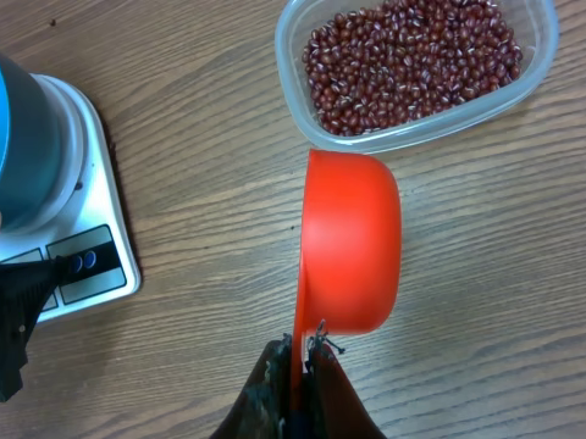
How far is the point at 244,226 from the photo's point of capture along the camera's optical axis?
33.1 centimetres

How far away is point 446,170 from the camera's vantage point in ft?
0.955

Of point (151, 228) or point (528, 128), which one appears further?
point (151, 228)

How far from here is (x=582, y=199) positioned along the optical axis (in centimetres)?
26.6

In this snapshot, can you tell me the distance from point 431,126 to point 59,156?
0.286m

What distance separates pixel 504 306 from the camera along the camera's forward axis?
27.5cm

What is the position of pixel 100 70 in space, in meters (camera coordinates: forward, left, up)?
(0.378, 0.181, 0.141)

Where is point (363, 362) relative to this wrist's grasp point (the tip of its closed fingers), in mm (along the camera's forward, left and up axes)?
(204, -50, -75)

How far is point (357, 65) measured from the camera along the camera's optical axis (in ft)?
0.890

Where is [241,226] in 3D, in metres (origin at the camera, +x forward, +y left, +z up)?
(0.331, 0.043, -0.006)

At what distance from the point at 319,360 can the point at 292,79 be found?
0.212m

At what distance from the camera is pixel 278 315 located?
31.8 centimetres

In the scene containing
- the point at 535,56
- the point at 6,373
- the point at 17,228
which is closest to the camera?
the point at 535,56

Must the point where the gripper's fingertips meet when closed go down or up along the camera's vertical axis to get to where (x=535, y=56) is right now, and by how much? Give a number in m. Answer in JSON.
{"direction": "up", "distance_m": 0.127}

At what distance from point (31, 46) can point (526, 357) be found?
1.709 feet

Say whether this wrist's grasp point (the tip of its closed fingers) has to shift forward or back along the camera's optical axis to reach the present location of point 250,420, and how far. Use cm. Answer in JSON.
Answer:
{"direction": "back", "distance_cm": 3.6}

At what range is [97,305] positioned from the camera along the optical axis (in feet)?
1.192

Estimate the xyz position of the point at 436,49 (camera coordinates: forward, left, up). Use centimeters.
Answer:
(25.9, -9.6, 11.3)

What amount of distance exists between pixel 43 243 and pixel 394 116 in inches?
12.45

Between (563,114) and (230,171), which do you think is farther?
(230,171)

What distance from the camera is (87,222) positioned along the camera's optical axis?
0.345 metres

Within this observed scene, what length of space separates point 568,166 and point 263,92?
9.37 inches

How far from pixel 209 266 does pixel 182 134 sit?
0.387 ft

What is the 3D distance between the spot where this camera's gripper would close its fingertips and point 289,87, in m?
0.199

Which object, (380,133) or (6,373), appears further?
(6,373)

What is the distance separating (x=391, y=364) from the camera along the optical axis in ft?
0.962

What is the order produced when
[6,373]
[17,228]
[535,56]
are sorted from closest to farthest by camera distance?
[535,56]
[6,373]
[17,228]
